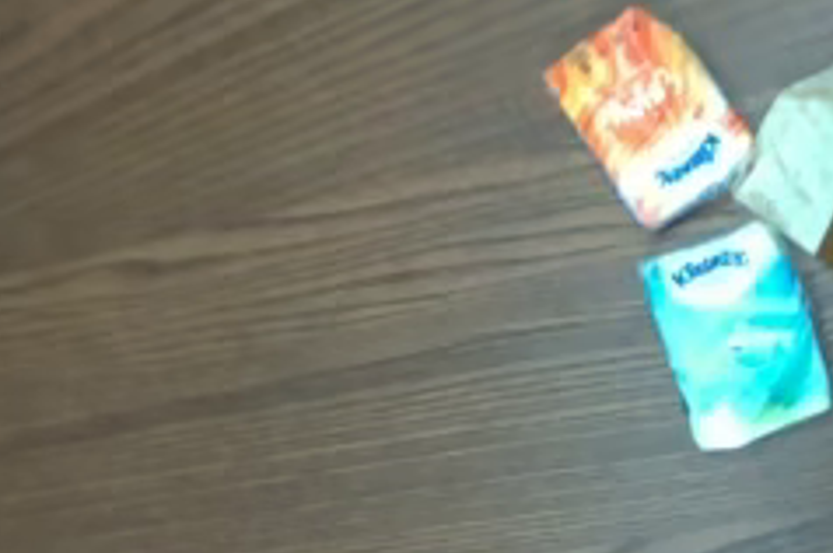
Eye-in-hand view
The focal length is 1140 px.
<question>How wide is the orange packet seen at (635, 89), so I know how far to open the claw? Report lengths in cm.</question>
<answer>5.3 cm</answer>
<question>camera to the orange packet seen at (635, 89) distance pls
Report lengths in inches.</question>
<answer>17.1 in</answer>
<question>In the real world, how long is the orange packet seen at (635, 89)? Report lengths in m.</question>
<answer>0.078 m</answer>
